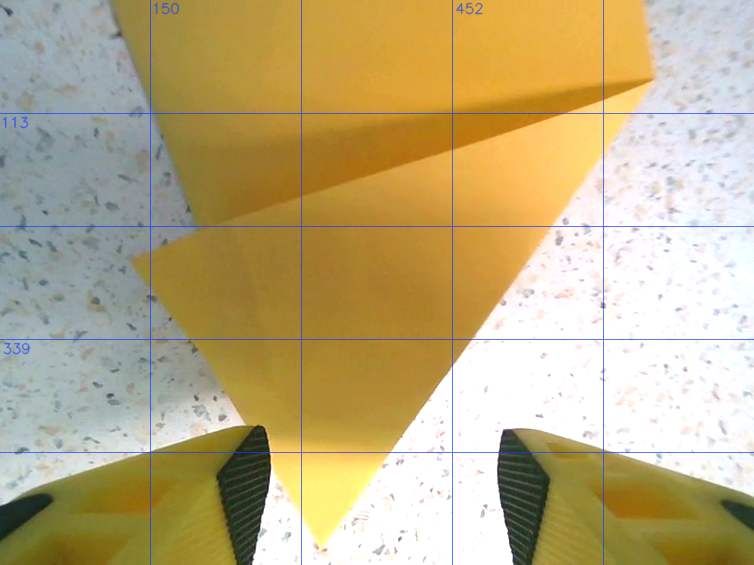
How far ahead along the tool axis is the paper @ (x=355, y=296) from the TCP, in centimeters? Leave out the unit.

4

